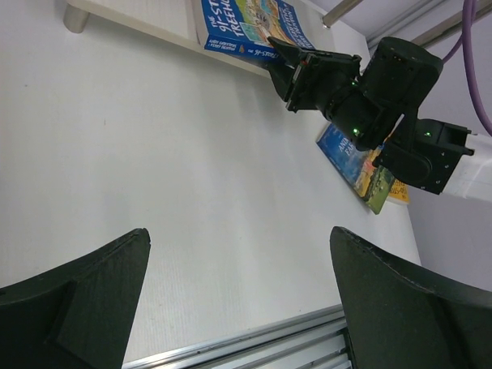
how far ahead along the gripper direction is the blue-spined book at (x=235, y=27)
In centimeters, please. Use a full sentence. For the fingertips to be even with the blue-spined book at (x=235, y=27), the arm must advance 37.5 cm.
Tell me if the tool tip is pointed at the blue-spined book at (x=235, y=27) with no more than 4 cm of miss. Return a boolean. false
